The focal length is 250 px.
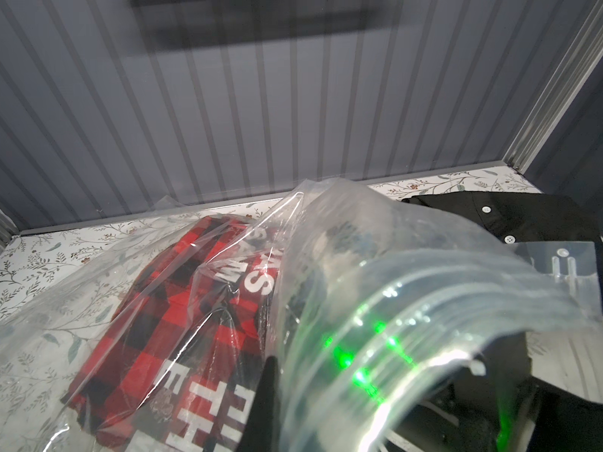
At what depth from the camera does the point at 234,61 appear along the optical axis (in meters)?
0.394

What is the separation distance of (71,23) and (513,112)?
80.9 centimetres

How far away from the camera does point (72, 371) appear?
31.4 centimetres

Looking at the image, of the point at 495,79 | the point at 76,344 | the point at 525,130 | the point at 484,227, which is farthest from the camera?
the point at 525,130

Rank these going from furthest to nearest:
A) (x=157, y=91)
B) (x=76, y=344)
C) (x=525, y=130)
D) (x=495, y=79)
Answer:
1. (x=525, y=130)
2. (x=495, y=79)
3. (x=157, y=91)
4. (x=76, y=344)

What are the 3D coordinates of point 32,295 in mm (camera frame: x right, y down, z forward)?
(-457, 111, 388)

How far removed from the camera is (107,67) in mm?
358

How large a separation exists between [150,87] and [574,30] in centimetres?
74.2

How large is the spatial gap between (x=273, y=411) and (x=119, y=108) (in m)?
0.500

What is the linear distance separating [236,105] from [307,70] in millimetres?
133

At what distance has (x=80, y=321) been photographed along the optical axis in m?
0.359

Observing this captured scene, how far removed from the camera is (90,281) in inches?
16.04

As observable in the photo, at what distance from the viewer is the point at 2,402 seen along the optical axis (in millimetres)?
288

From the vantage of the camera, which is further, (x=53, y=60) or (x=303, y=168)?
(x=303, y=168)

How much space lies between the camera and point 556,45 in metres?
0.506

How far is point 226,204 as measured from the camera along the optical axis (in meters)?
0.545

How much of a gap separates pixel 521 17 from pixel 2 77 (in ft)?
2.702

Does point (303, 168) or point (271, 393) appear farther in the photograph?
point (303, 168)

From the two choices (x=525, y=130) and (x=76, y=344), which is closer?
(x=76, y=344)

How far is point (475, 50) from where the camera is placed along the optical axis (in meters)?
0.475

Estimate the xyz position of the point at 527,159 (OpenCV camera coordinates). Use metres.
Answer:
(0.524, -0.146, 0.646)

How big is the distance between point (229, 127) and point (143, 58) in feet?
0.516

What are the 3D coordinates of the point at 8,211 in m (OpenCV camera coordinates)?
(-0.598, -0.028, 0.460)
